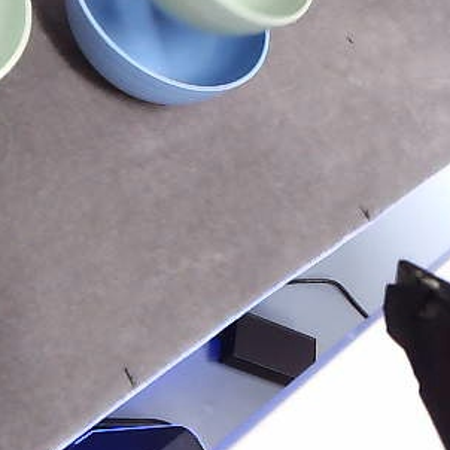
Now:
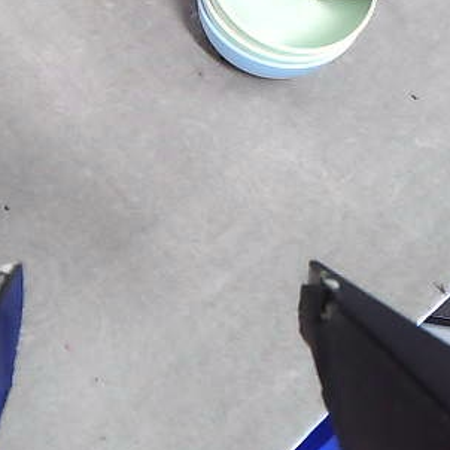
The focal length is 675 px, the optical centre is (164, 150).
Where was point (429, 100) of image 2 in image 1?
[363, 48]
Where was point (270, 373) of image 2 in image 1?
[194, 250]
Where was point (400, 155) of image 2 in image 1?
[336, 85]
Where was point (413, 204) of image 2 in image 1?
[345, 131]
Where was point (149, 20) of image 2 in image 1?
out of view
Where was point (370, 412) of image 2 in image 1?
on the gripper
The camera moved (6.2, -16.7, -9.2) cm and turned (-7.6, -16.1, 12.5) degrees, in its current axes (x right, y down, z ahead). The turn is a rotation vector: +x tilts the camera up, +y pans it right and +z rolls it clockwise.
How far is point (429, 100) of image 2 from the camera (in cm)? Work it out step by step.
Same point in image 1: (363, 48)
Lens distortion: small
With the camera's turn undone = (363, 48) rotated by (7.6, 16.1, -12.5) degrees = (561, -138)
Shift in y = -138 - 100 = -238 px
Pixels from centre = -138 - 150 = -288 px
Depth = (focal length * move down - pixels from centre * move ahead) / shift = (675 * (-16.7) - (-288) * (-9.2)) / (-238) = (-11272.5 - 2649.6) / (-238) = -13922.1 / (-238) = 58.5 cm
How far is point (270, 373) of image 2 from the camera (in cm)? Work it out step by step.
Same point in image 1: (194, 250)
Lens distortion: small
With the camera's turn undone = (194, 250) rotated by (7.6, 16.1, -12.5) degrees = (402, 132)
Shift in y = 132 - 373 = -241 px
Pixels from centre = 132 - 150 = -18 px
Depth = (focal length * move down - pixels from centre * move ahead) / shift = (675 * (-16.7) - (-18) * (-9.2)) / (-241) = (-11272.5 - 165.6) / (-241) = -11438.1 / (-241) = 47.5 cm
